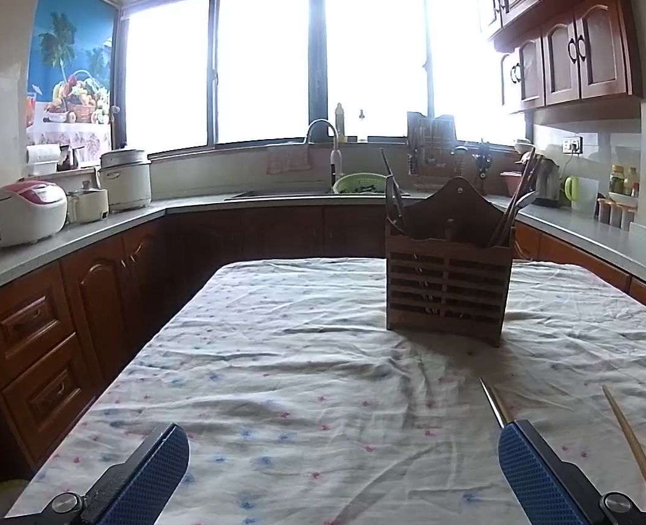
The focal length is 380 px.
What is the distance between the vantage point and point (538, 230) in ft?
3.562

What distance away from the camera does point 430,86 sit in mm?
2076

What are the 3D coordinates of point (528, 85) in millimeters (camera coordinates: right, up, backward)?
(985, 909, -1533)

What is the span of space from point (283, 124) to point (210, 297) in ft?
6.160

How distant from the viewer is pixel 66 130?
1689mm

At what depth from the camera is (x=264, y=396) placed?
325 millimetres

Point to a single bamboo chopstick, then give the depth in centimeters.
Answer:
(635,452), 20.0 centimeters

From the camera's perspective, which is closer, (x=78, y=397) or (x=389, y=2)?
(x=78, y=397)

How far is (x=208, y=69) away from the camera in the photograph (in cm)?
213.7

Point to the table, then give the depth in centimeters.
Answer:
[297,378], 35.2 centimeters

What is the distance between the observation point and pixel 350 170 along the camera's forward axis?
202.4 cm

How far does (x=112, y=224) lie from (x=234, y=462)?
1295mm

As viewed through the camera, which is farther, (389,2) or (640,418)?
(389,2)

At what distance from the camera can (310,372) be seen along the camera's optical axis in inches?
14.35

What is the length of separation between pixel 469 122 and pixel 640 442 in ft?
7.373

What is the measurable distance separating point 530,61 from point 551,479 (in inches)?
78.69

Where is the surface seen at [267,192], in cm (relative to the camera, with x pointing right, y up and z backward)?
(-30.5, 39.0, -208.2)

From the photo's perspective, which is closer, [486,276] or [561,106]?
[486,276]

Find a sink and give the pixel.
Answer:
[264,194]

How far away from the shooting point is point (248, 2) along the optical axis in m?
2.031

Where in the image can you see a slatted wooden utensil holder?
(445, 280)
